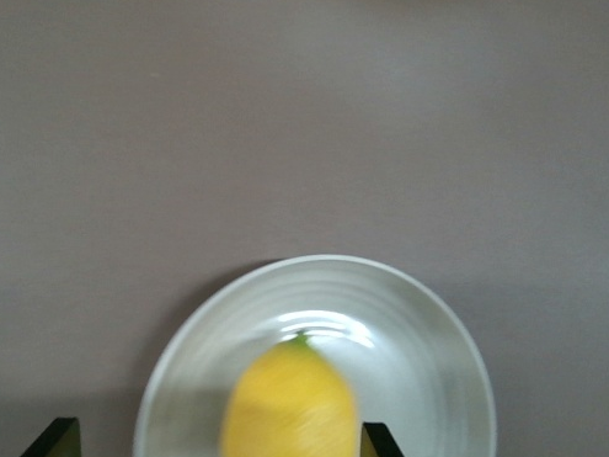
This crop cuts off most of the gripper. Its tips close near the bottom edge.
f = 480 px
The off-center distance of the lemon from the gripper centerline is 27 mm right.
In the gripper's forward direction, the gap from the tips to the lemon measures 37 mm.
